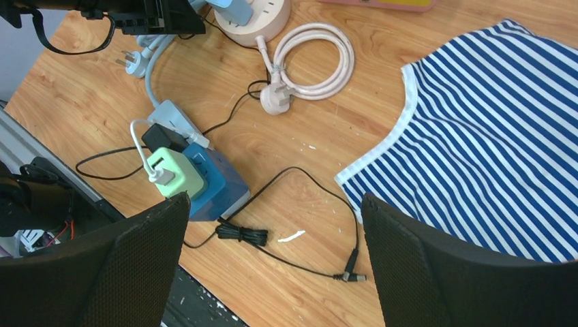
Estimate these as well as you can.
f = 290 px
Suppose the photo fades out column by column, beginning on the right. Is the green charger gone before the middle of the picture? No.
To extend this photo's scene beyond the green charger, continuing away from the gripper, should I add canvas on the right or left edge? Left.
